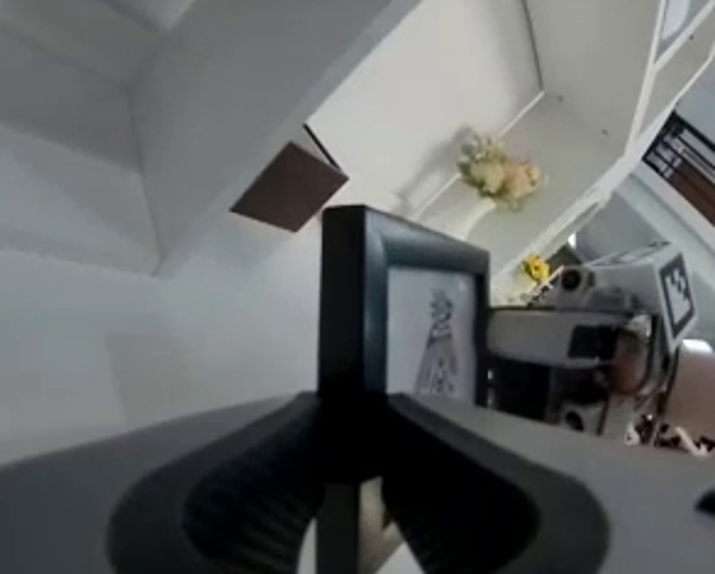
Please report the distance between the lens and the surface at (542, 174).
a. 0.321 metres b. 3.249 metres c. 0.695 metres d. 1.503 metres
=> c
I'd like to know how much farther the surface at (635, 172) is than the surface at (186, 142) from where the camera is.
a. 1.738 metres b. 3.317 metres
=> b
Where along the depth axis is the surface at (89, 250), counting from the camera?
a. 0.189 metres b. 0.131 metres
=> a
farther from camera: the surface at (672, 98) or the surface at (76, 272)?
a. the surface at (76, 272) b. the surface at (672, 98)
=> b
